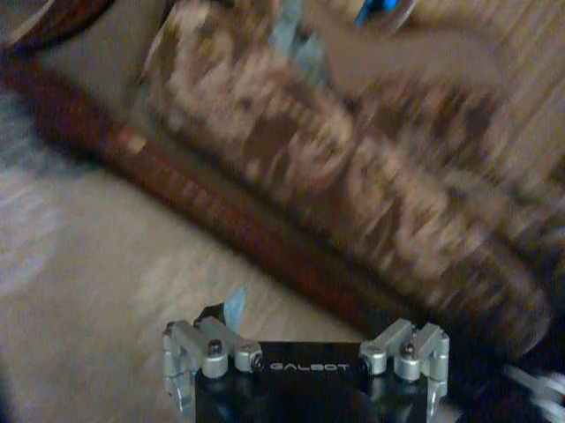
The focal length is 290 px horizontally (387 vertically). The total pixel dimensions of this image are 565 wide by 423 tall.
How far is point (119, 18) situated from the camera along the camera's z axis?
625mm

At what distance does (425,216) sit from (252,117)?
48.4 cm

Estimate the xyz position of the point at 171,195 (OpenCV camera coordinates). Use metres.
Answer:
(-0.309, -0.040, 0.773)

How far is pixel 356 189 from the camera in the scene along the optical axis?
709 millimetres

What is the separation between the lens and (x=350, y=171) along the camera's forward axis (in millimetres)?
696

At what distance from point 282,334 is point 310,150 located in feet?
1.361

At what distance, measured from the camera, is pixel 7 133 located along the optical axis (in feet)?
2.312

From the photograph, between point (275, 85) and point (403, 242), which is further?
point (403, 242)

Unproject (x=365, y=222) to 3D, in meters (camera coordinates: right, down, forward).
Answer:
(0.202, 0.014, 0.732)

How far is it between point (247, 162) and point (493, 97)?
1283 mm

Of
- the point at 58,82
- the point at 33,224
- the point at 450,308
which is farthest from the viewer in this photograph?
the point at 450,308

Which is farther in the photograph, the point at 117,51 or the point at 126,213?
the point at 126,213

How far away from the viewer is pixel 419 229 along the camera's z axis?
0.756 meters

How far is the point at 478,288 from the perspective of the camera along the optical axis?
0.832m

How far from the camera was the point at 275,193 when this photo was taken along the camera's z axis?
0.700m

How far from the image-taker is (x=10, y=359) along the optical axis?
1.456 ft

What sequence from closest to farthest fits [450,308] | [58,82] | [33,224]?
[33,224]
[58,82]
[450,308]

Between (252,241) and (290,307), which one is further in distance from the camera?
(290,307)

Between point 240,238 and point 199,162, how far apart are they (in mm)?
195

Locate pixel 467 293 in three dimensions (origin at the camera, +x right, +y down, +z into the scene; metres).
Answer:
(0.525, 0.170, 0.829)

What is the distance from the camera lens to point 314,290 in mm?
890

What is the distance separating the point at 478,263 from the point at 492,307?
129 mm

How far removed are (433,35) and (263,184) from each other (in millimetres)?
1085
